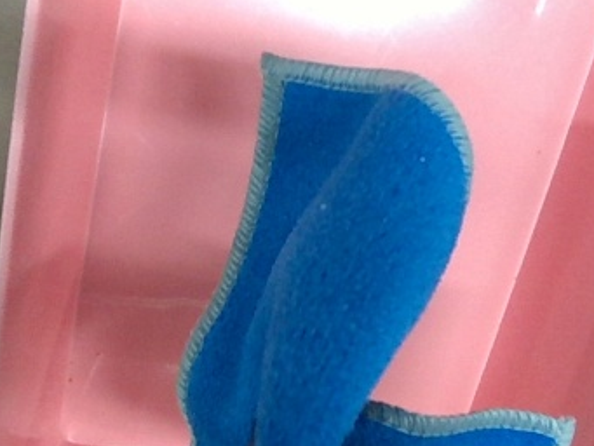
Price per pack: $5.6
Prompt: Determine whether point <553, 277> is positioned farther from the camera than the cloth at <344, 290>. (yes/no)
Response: yes

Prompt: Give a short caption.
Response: Blue cloth in a pink tray

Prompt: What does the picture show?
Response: A folded blue cloth with pale stitched edging lies in a pink plastic container.

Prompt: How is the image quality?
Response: The image is somewhat soft and grainy, with a bright glare at the top.

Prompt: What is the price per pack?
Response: $5.6

